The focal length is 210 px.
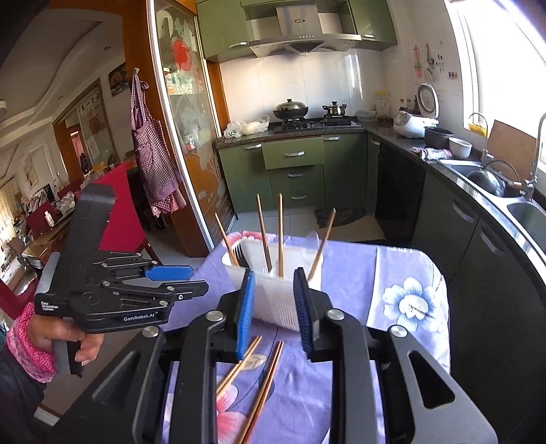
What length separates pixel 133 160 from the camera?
1797 millimetres

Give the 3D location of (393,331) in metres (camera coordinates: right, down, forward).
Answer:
(0.048, 0.041, 0.065)

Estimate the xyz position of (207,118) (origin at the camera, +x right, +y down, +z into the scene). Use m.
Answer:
(-0.547, -0.914, 1.578)

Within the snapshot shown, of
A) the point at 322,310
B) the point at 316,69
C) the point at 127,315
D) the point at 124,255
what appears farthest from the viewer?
the point at 316,69

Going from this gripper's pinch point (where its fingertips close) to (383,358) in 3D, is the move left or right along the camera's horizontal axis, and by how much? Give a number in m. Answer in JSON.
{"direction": "right", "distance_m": 0.043}

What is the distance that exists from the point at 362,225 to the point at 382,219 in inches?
10.36

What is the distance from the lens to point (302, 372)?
28.2 cm

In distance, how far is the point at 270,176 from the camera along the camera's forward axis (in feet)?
5.919

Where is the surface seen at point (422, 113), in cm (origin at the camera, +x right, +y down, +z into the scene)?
(113.6, -83.8, 110.6)

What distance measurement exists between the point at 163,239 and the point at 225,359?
231.2 cm

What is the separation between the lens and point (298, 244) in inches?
21.93

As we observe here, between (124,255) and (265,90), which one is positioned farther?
(265,90)

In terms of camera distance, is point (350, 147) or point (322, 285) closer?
point (322, 285)

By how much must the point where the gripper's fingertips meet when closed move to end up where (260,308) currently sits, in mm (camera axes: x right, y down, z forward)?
(-20, 108, 220)

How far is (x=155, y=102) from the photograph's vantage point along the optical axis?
0.982m

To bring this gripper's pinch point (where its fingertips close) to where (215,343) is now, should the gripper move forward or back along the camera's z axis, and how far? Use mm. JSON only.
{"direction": "back", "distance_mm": 59}

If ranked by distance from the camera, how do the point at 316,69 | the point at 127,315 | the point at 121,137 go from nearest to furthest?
the point at 127,315, the point at 316,69, the point at 121,137

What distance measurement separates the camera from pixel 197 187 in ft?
4.577

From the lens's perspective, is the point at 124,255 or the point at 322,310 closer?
the point at 322,310

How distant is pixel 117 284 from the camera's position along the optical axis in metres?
0.137

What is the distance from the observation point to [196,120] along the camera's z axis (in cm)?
139.6

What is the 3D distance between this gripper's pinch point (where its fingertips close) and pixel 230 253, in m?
0.208

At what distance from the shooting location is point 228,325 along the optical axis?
0.081 metres

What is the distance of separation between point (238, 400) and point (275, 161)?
62.44 inches

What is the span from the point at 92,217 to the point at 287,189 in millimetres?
1817

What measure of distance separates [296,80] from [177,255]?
6.824 feet

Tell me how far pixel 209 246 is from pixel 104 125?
2.623 metres
